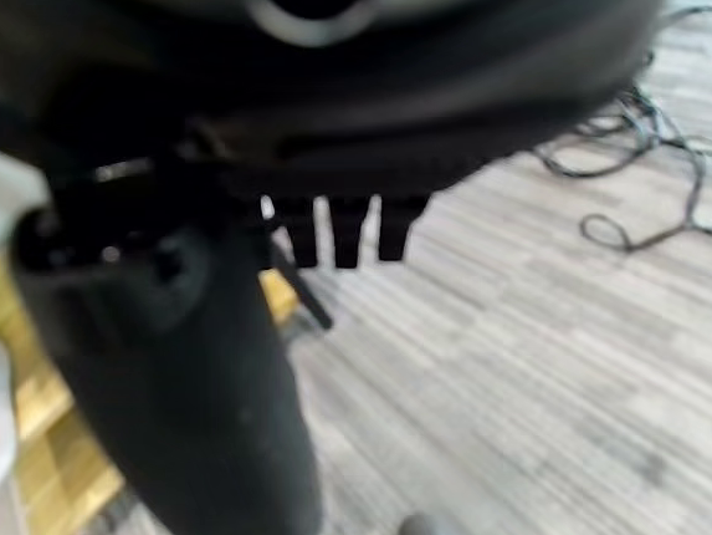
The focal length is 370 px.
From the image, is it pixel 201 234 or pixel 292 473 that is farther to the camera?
pixel 292 473

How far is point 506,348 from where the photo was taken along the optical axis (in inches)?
21.69

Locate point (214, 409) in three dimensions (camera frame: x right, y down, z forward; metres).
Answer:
(-0.028, 0.028, 0.074)

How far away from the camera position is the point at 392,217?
10.5 centimetres

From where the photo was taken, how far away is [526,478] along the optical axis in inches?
18.27

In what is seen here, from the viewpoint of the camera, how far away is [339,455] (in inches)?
21.55

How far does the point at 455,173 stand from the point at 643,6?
0.102 feet

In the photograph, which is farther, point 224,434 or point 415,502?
point 415,502

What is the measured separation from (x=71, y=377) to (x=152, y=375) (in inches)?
0.58

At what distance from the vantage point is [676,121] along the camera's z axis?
25.82 inches

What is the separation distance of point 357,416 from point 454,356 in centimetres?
17.3

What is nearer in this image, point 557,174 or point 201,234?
point 201,234

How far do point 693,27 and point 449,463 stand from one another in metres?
0.953

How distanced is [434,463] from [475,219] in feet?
1.332

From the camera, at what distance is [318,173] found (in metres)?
0.062

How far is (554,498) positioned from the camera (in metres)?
0.445

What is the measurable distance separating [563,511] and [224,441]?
1.664 ft

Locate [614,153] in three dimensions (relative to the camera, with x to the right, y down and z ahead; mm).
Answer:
(444, -196, 660)

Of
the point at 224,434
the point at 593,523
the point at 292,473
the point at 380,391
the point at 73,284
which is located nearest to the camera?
the point at 73,284

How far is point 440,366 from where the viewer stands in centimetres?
56.9

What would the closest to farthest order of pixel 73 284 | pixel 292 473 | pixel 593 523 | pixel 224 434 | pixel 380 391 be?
pixel 73 284 → pixel 224 434 → pixel 292 473 → pixel 593 523 → pixel 380 391

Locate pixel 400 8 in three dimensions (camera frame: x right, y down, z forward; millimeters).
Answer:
(6, -33, 47)

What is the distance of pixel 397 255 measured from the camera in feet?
0.415
